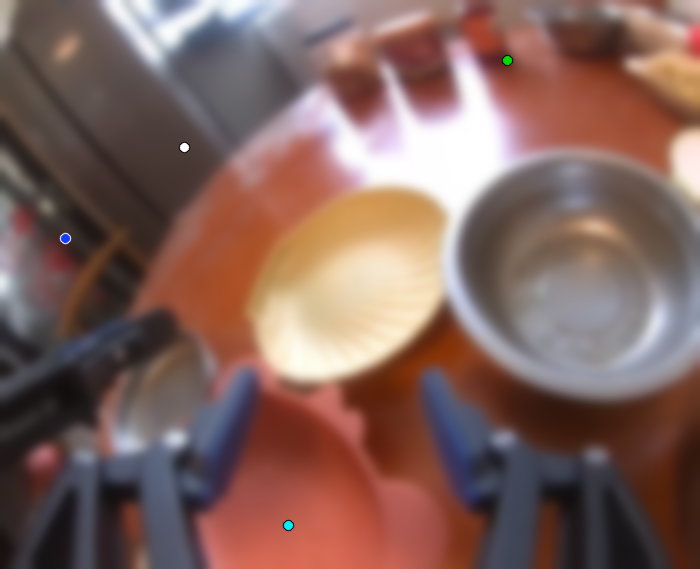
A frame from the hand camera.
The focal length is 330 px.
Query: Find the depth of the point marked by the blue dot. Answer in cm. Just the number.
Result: 117.1
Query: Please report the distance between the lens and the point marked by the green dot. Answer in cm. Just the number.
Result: 36.8
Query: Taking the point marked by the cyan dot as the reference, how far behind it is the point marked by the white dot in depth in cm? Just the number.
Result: 71.9
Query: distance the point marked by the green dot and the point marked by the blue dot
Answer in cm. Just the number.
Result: 181.3
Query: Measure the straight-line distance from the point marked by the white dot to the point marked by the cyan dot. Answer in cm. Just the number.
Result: 101.4
